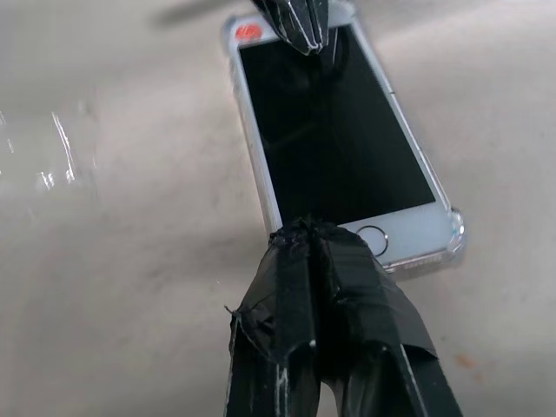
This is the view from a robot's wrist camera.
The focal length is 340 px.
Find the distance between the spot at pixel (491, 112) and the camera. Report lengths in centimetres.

12.0 cm

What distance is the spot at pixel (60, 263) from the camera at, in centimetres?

11.2 cm

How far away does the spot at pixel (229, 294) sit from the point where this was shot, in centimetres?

10.2 cm

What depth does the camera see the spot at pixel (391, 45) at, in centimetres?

13.5 cm

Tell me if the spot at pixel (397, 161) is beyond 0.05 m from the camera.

Yep

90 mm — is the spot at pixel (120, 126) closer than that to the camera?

Nope

